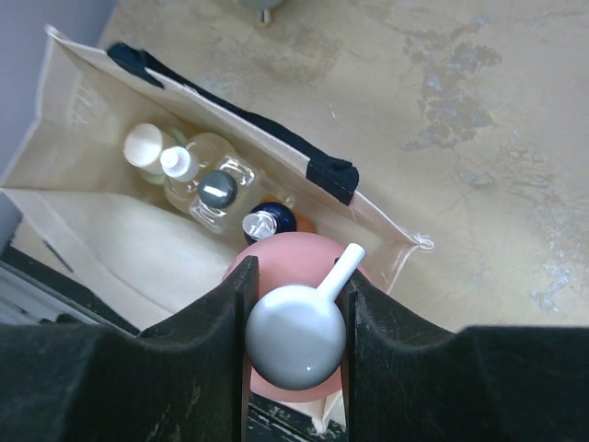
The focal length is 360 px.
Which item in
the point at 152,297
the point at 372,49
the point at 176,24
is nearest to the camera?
the point at 152,297

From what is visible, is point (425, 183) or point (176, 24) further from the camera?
point (176, 24)

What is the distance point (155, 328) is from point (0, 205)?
2.216ft

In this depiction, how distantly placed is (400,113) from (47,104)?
0.396 meters

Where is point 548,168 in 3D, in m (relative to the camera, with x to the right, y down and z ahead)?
(0.307, -0.070, 0.442)

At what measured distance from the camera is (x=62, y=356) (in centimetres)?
3.3

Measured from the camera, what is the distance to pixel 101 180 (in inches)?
15.09

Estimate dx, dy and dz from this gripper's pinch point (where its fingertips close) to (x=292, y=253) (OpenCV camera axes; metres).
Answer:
(-0.003, -0.004, 0.010)

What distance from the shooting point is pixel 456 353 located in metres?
0.043

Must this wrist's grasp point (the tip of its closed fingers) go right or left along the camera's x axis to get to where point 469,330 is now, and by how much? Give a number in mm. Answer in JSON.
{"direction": "right", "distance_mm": 20}

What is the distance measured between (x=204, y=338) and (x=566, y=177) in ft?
1.672

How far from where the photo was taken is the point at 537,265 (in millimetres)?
434

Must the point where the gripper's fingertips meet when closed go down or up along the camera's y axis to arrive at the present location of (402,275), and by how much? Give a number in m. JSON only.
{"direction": "down", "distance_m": 0.048}

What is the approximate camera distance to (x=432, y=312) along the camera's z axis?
453 mm

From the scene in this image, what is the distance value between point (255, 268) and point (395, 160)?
0.388m

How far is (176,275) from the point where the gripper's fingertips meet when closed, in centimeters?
22.3

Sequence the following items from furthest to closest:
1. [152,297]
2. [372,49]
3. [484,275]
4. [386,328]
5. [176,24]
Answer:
1. [176,24]
2. [372,49]
3. [484,275]
4. [152,297]
5. [386,328]

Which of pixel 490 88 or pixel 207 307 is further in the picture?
pixel 490 88

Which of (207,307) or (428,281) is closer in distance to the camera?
(207,307)

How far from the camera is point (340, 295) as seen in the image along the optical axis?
0.122 meters

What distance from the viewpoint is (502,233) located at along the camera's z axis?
17.54 inches

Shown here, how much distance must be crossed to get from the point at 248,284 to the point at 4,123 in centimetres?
63.0

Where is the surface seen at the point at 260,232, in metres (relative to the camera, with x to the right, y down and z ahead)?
(-0.035, 0.006, 0.321)

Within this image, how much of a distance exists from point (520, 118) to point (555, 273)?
198 mm

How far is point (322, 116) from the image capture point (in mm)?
506

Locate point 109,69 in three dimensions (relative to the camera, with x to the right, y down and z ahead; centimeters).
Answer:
(-16.2, -13.3, 30.4)

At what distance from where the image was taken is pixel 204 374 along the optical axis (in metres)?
0.064
